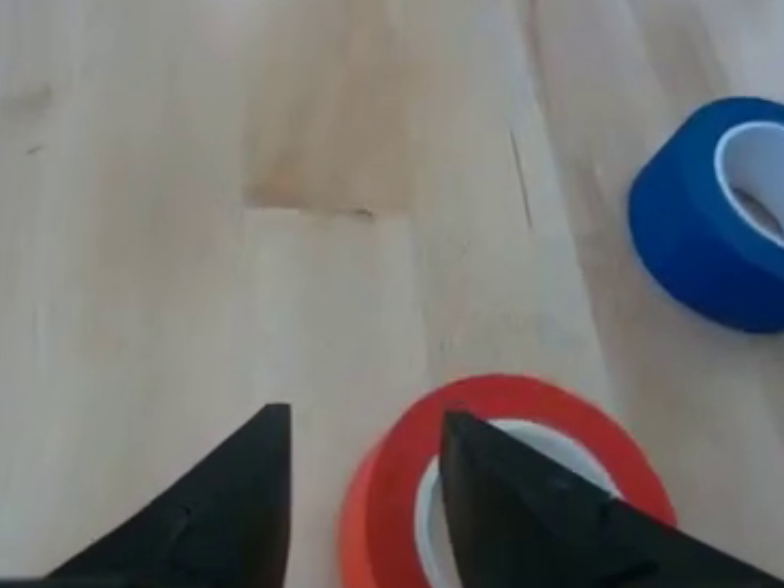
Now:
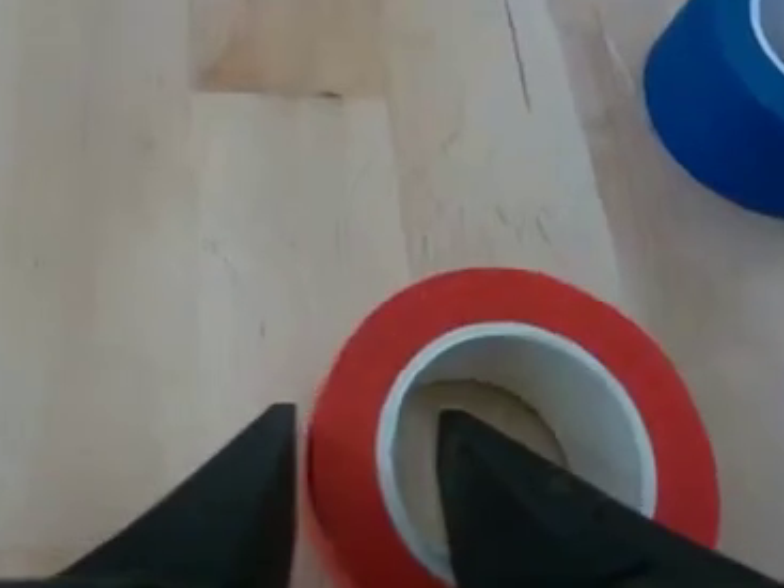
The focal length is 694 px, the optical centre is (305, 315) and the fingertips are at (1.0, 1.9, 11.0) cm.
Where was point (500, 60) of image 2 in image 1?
[507, 186]
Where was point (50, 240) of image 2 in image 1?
[126, 330]
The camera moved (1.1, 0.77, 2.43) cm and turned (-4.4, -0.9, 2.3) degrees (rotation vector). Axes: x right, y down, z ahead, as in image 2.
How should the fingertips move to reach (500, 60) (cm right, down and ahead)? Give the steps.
In image 1: (507, 186)
Lens distortion: small
With the camera's turn undone = (507, 186) rotated by (4.4, 0.9, -2.3) degrees = (516, 121)
Parallax in y = 121 − 60 = 61 px
Pixels from centre = 121 − 315 = -194 px
Depth = (focal length × move down − pixels from centre × move ahead) / parallax = (694 × 0.77 − (-194) × 2.43) / 61 = (534.38 − (-471.42)) / 61 = 1005.8 / 61 = 16.5 cm
Right of the camera = (x − centre x) × depth / focal length = (500 − 305) × 16.5 / 694 = 4.6 cm
Down from the camera = (y − centre y) × depth / focal length = (60 − 315) × 16.5 / 694 = -6.1 cm
From the fingertips = (right, down, depth) − fingertips = (4.6, -6.1, 16.5) − (1.0, 1.9, 11.0) = (3.6, -8.0, 5.5) cm
Is that point where the fingertips would close? no
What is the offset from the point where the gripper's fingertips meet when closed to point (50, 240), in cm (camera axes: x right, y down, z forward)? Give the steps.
In image 1: (126, 330)
Lens distortion: small
With the camera's turn undone = (126, 330) rotated by (4.4, 0.9, -2.3) degrees = (137, 284)
Parallax in x = 137 − 50 = 87 px
Pixels from centre = 137 − 305 = -168 px
Depth = (focal length × move right − pixels from centre × move ahead) / parallax = (694 × 1.1 − (-168) × 2.43) / 87 = (763.4 − (-408.24)) / 87 = 1171.64 / 87 = 13.5 cm
Right of the camera = (x − centre x) × depth / focal length = (50 − 305) × 13.5 / 694 = -5.0 cm
Down from the camera = (y − centre y) × depth / focal length = (240 − 315) × 13.5 / 694 = -1.5 cm
From the fingertips = (right, down, depth) − fingertips = (-5.0, -1.5, 13.5) − (1.0, 1.9, 11.0) = (-6.0, -3.4, 2.5) cm
Is that point where the fingertips would close? no
